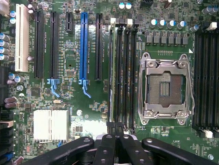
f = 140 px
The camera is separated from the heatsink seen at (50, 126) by 0.180 metres.
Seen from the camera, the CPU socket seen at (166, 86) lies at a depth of 0.193 metres.
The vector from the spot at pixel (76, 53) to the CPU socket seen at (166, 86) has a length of 0.135 metres.
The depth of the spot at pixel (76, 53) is 0.189 metres.
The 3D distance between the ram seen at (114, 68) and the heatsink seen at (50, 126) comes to 0.115 metres.
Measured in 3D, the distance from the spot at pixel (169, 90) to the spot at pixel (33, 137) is 0.205 metres.
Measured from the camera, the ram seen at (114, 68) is 0.187 metres away.
